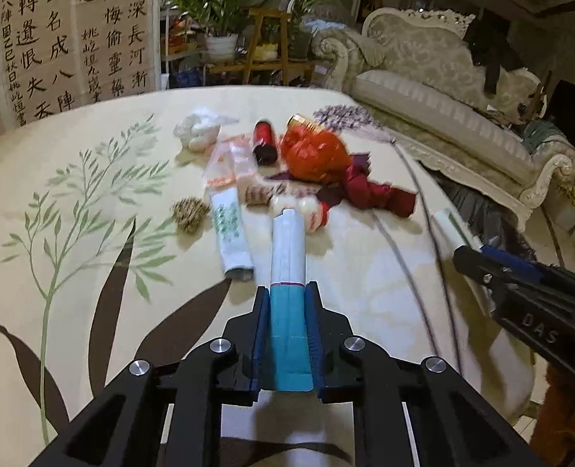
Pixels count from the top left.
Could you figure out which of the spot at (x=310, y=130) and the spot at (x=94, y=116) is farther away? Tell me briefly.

the spot at (x=94, y=116)

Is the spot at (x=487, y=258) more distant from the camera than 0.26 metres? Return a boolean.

False

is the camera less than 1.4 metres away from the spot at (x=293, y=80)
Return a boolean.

False

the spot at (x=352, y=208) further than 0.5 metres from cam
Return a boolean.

False

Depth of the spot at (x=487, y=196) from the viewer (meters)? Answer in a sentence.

The depth is 1.406 metres.

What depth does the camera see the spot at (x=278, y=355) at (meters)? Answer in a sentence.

I'd say 0.104 metres.

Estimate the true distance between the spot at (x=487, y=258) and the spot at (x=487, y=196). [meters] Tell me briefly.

Somewhere around 1.784 metres.

